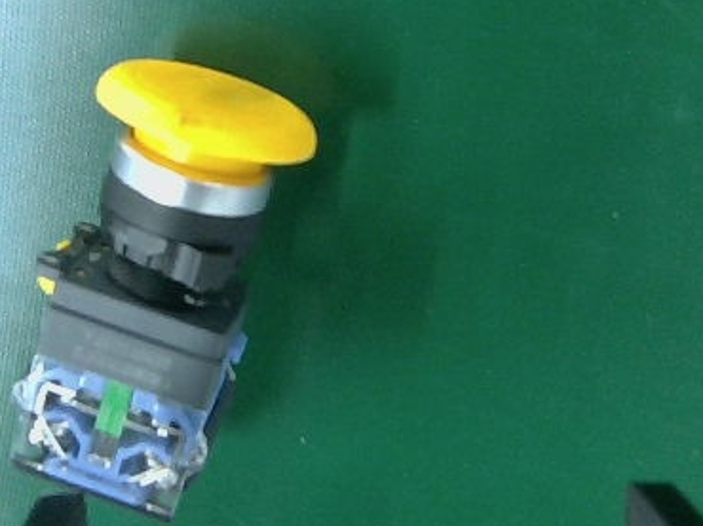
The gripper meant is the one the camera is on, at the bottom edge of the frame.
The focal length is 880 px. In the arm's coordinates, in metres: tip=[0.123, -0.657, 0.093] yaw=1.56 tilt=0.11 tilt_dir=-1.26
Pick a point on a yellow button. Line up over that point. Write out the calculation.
Yellow button: at (215, 122)
Where the gripper would land: (353, 446)
Gap right in the image ~ -0.022 m
Gap up in the image ~ 0.070 m
Image right, in the arm's axes = (cos(yaw), sin(yaw)) = (cos(1.56), sin(1.56)) = (0.011, 1.000)
Image up, in the arm's axes = (-sin(yaw), cos(yaw)) = (-1.000, 0.011)
Move = gap right * image right + gap up * image up = -0.022 * (0.011, 1.000) + 0.070 * (-1.000, 0.011) = (-0.070, -0.021) m
Target = tip + move = (0.123, -0.657) + (-0.070, -0.021) = (0.053, -0.678) m
Distance to move = sqrt((-0.070)**2 + (-0.021)**2) = 0.073 m
Lined up before the move (within 0.02 m)? 0.073 >= 0.02, so no
